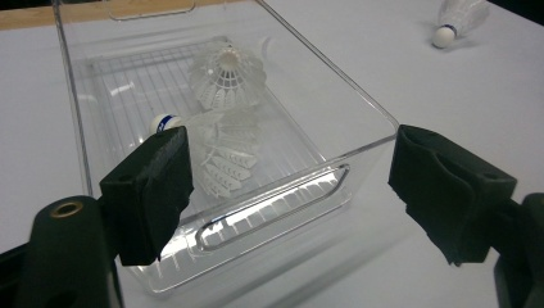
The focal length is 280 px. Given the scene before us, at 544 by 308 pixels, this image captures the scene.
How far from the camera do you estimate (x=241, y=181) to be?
0.693 feet

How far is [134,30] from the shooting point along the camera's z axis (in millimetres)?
332

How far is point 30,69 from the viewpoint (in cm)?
26.6

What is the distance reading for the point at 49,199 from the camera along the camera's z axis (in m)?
0.18

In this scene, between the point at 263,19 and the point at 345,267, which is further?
the point at 263,19

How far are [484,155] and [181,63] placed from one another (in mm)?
316

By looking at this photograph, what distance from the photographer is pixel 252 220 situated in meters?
0.19

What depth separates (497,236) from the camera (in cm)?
7.0

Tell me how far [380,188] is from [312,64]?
111mm

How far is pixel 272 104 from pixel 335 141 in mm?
71

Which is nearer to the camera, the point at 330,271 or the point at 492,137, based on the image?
the point at 330,271

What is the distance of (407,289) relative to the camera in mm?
173

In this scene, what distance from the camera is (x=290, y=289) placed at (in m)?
0.17

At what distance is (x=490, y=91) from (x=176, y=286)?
0.39 meters

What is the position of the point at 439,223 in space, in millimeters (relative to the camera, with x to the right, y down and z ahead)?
(49, 21, 81)

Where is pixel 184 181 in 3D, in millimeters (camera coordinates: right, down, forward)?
(-29, 9, 94)
